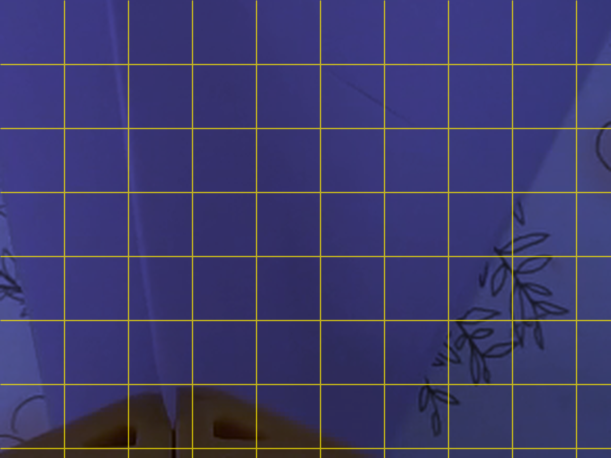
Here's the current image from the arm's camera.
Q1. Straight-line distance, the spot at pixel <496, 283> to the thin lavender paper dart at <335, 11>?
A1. 4.3 cm

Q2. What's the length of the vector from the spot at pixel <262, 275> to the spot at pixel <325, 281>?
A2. 0.8 cm

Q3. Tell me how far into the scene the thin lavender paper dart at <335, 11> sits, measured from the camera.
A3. 11.6 cm

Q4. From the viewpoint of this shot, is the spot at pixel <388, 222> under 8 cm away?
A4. no

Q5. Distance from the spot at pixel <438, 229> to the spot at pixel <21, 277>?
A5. 5.8 cm

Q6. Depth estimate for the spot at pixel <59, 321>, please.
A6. 11.3 cm

